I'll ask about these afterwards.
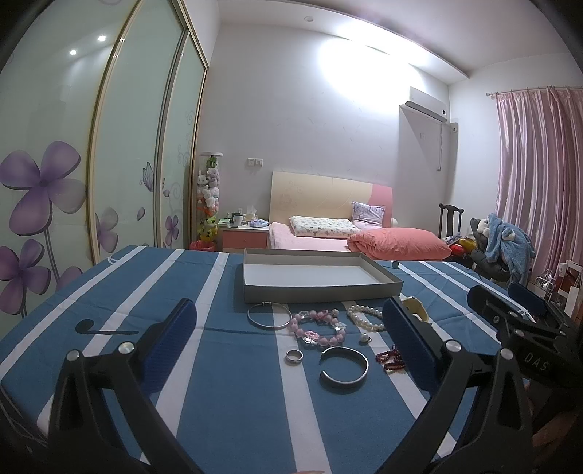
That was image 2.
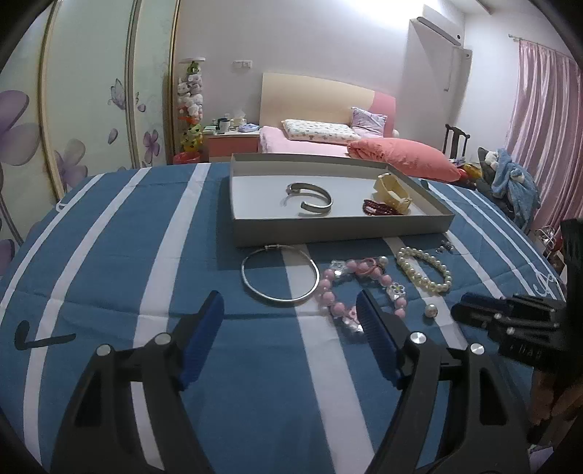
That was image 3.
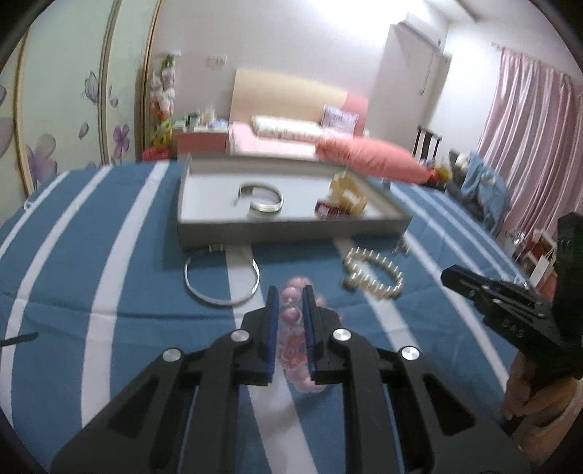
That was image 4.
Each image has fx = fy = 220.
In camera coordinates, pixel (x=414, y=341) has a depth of 0.18 metres.
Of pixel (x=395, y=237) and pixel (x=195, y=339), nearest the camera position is pixel (x=195, y=339).
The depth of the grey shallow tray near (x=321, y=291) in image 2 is 0.39 metres.
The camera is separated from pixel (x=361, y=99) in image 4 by 2.06 metres.
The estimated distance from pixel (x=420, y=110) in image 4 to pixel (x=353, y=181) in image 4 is 3.10 metres.
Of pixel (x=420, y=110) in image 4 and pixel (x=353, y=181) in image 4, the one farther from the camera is pixel (x=420, y=110) in image 4.
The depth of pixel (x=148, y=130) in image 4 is 1.62 metres.
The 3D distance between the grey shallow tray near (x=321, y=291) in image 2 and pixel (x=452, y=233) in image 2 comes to 2.82 metres.
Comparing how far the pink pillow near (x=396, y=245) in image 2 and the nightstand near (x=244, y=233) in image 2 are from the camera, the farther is the nightstand.
